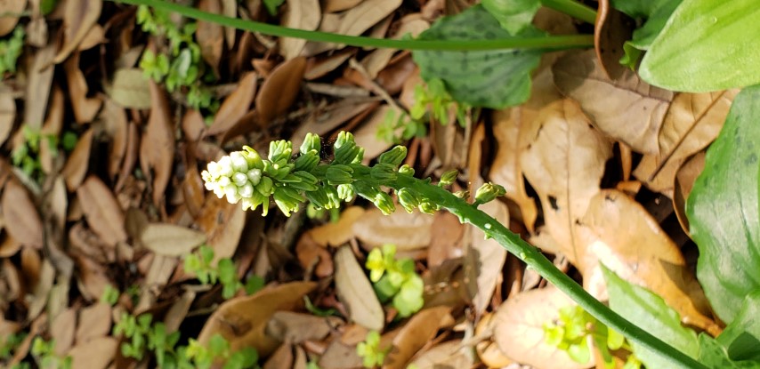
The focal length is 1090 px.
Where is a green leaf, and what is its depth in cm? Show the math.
Pixel: (479, 66)
Endpoints: (419, 36), (529, 84)
Apparent size = √((529 - 419)² + (84 - 36)²) = 120 px
True size ≈ 4.4 cm
Depth = focal length × true size / apparent size = 1090 × 4.4 / 120 = 40.0 cm
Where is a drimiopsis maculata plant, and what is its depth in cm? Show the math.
Pixel: (321, 177)
Endpoints: (201, 174), (503, 188)
Apparent size = √((503 - 201)² + (188 - 174)²) = 302 px
True size ≈ 7.5 cm
Depth = focal length × true size / apparent size = 1090 × 7.5 / 302 = 27.1 cm
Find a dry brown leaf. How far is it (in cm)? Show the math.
Pixel: (564, 168)
Endpoints: (562, 100), (573, 262)
Apparent size = √((573 - 562)² + (262 - 100)²) = 162 px
True size ≈ 5.6 cm
Depth = focal length × true size / apparent size = 1090 × 5.6 / 162 = 37.7 cm
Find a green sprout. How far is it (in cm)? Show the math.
Pixel: (395, 280)
Endpoints: (375, 248), (416, 311)
Apparent size = √((416 - 375)² + (311 - 248)²) = 75 px
True size ≈ 2.9 cm
Depth = focal length × true size / apparent size = 1090 × 2.9 / 75 = 42.1 cm
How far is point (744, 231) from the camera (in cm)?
32.3
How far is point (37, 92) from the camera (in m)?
0.548
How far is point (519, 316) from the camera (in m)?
0.375
